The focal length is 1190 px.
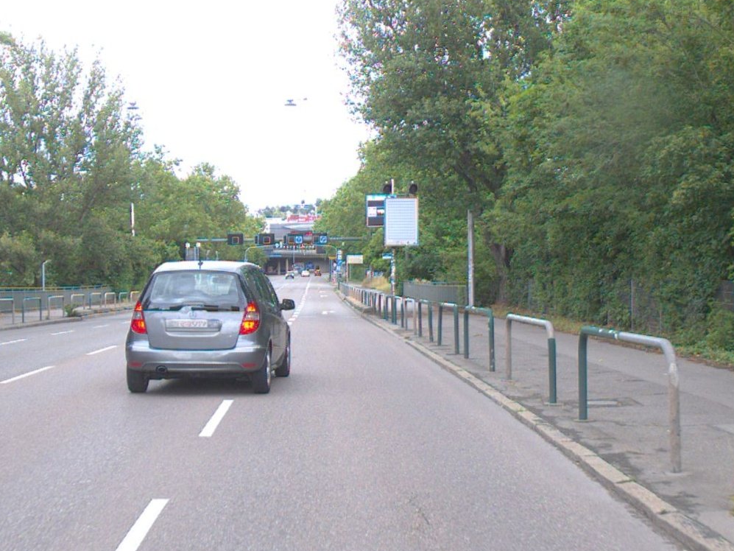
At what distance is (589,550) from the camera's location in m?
6.58

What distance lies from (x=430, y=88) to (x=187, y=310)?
3427 centimetres

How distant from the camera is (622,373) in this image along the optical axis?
1655 cm

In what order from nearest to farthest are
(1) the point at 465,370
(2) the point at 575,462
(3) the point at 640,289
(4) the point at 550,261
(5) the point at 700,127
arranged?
(2) the point at 575,462 → (1) the point at 465,370 → (5) the point at 700,127 → (3) the point at 640,289 → (4) the point at 550,261

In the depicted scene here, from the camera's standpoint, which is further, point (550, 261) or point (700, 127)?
point (550, 261)

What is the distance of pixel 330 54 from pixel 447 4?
11085 millimetres

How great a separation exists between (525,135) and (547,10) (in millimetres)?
13844

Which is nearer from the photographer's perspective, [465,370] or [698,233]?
[465,370]

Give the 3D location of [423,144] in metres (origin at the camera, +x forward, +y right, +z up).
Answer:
(45.68, 2.17, 4.81)

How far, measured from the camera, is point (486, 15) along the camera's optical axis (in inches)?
1697

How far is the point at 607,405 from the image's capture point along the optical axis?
41.7 ft

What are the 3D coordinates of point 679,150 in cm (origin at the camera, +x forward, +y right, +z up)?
(2083, 545, 207)

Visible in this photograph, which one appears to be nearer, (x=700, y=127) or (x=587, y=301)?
(x=700, y=127)

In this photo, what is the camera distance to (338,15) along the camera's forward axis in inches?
2088

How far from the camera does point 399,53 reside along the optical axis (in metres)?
46.6

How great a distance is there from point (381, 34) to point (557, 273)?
1397 centimetres

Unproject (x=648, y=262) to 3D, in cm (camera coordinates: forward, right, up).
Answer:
(2462, 581, 25)

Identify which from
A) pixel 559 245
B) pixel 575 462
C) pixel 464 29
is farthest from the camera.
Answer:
pixel 464 29

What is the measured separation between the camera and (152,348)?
529 inches

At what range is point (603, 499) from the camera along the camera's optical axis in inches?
317

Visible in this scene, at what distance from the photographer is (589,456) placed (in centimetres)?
951

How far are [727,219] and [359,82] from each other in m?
34.1

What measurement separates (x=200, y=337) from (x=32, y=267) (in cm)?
6913
